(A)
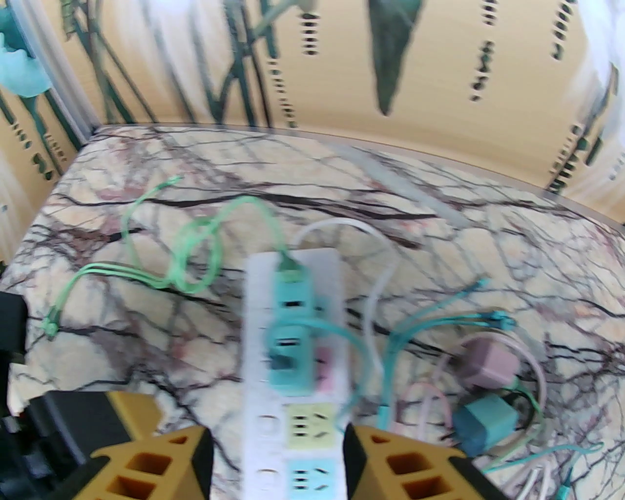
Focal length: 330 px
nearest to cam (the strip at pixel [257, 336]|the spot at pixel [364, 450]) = the spot at pixel [364, 450]
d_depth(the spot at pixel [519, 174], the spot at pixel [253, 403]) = 11.9 cm
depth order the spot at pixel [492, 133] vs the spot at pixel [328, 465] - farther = the spot at pixel [492, 133]
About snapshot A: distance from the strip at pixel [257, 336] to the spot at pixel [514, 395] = 23.6 cm
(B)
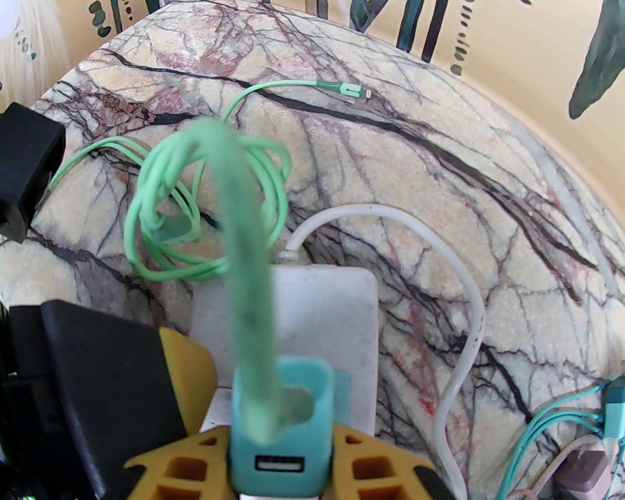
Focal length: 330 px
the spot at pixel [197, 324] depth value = 14.0 cm
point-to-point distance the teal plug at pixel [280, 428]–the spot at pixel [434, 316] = 11.8 cm
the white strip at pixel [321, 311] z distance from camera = 12.9 cm
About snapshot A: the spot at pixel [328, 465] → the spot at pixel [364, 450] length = 15.6 cm
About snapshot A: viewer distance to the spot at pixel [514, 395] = 20.9 cm
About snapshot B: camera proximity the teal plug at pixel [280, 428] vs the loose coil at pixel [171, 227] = the teal plug
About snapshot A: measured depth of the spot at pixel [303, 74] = 33.9 cm
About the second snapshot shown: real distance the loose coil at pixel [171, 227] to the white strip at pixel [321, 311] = 9.5 cm
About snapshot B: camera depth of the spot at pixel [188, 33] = 26.0 cm
